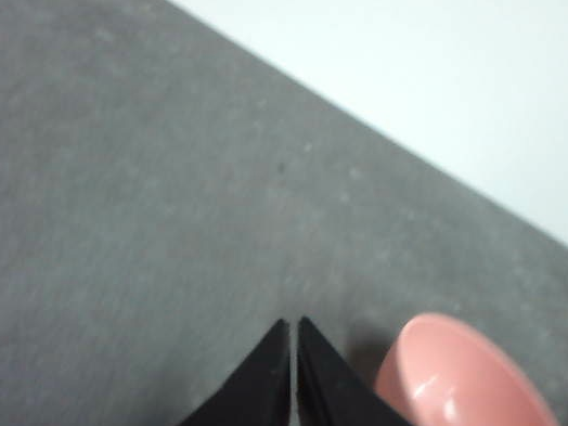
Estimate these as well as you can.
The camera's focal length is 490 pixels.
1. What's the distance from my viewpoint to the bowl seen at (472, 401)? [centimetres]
approximately 32.4 centimetres
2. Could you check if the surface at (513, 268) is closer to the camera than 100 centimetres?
yes
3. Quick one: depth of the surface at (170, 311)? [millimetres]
approximately 279 millimetres
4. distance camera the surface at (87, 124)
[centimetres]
approximately 36.9 centimetres
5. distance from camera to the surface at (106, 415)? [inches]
approximately 8.6 inches
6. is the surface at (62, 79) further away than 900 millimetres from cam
no
